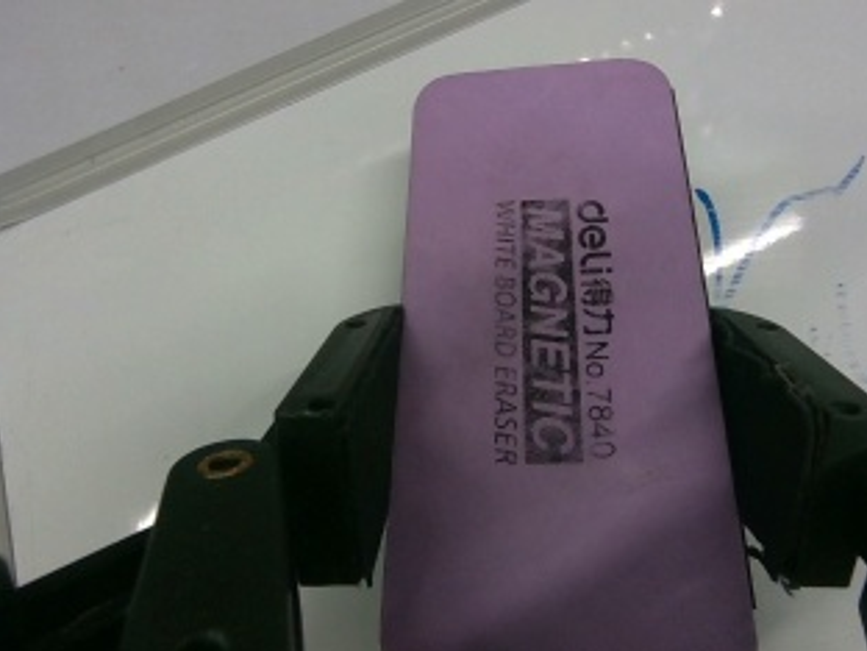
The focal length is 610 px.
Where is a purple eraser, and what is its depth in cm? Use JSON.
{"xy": [568, 563], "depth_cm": 7.7}
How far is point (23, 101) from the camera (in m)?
0.189
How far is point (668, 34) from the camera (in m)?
0.155
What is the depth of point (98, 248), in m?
0.149
